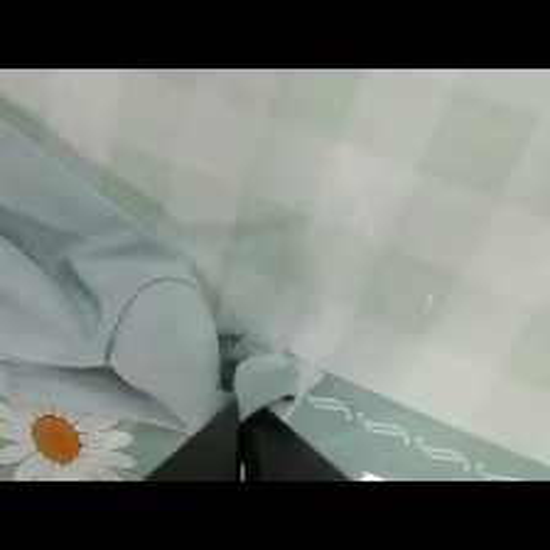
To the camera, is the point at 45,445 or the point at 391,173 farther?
the point at 45,445

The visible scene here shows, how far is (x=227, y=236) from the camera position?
314 mm

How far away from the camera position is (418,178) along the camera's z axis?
27.3 cm

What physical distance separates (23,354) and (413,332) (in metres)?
0.229

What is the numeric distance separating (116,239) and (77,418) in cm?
14.4

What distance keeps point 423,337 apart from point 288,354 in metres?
0.076

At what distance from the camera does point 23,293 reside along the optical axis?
32.9 cm

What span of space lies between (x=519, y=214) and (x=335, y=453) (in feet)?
0.561

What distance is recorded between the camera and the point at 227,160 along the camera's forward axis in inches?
11.71

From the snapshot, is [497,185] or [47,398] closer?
[497,185]

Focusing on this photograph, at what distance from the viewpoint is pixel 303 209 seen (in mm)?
295

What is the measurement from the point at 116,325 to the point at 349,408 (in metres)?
0.144

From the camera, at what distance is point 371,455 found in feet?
1.108

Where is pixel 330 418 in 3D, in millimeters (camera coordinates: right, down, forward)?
(55, 67, 337)

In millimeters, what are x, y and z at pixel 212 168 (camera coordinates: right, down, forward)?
(-14, -74, 301)

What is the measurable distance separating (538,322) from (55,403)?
28.5 cm

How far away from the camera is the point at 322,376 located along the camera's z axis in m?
0.328

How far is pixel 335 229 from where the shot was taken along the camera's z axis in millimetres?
294

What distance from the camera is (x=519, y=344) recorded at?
28.8cm

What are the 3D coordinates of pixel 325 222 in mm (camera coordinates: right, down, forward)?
(45, -44, 294)

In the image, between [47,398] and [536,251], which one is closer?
[536,251]
